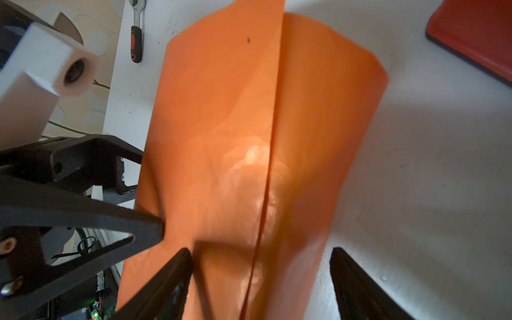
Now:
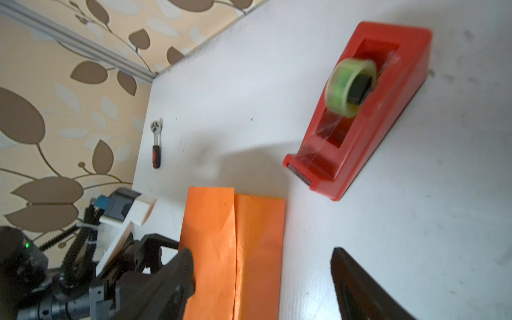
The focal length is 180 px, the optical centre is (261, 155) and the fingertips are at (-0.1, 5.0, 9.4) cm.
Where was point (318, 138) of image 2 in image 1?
out of view
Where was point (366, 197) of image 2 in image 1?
out of view
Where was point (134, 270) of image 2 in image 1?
[53, 179]
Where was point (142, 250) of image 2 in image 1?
[79, 152]
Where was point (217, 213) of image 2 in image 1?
[222, 73]
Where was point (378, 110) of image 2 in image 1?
out of view
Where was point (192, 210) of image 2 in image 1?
[169, 84]
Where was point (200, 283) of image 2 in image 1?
[173, 230]
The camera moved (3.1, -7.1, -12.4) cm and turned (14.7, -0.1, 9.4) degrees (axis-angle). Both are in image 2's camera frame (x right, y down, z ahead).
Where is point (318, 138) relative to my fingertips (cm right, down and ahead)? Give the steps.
In image 1: out of view, so can't triangulate
Depth by eye ≈ 18.2 cm
Right of the camera = (x - centre x) × depth / focal length = (318 - 261) × 18.2 / 180 = 5.8 cm
Down from the camera = (y - centre y) × depth / focal length = (138 - 155) × 18.2 / 180 = -1.7 cm
Offset = (right, down, depth) - fingertips = (5.8, -1.7, 18.2) - (-0.1, 5.0, 9.4) = (5.9, -6.7, 8.8) cm
Between the fingers? no
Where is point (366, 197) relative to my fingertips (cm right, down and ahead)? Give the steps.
In image 1: out of view, so can't triangulate
Depth by eye ≈ 19.3 cm
Right of the camera ≈ 11.2 cm
Down from the camera ≈ 4.2 cm
Offset = (right, down, depth) - fingertips = (11.2, 4.2, 19.3) - (-0.1, 5.0, 9.4) = (11.3, -0.8, 9.9) cm
Between the fingers? no
